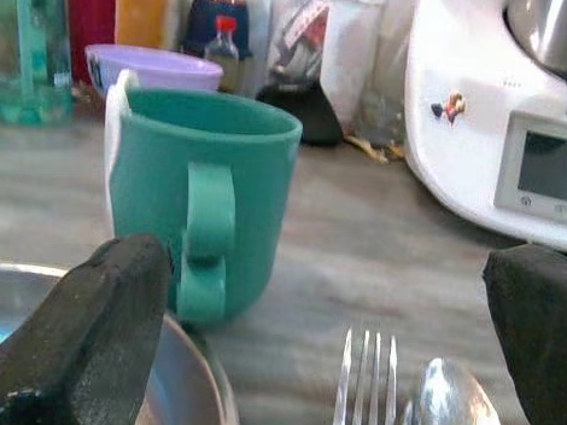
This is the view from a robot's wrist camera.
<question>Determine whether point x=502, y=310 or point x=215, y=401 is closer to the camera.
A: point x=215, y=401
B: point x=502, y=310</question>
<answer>B</answer>
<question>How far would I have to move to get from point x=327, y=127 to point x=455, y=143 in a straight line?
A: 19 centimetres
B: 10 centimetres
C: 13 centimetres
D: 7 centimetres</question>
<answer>A</answer>
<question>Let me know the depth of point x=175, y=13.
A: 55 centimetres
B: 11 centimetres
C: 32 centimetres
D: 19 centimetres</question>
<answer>A</answer>
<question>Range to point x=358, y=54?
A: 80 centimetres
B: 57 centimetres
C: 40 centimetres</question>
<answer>B</answer>
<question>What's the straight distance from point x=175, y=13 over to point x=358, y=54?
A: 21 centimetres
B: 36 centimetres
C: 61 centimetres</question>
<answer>A</answer>
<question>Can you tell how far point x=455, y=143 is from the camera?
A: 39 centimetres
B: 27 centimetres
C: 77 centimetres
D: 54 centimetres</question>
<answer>A</answer>
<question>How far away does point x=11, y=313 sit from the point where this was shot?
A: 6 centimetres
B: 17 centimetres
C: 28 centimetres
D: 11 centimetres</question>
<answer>B</answer>
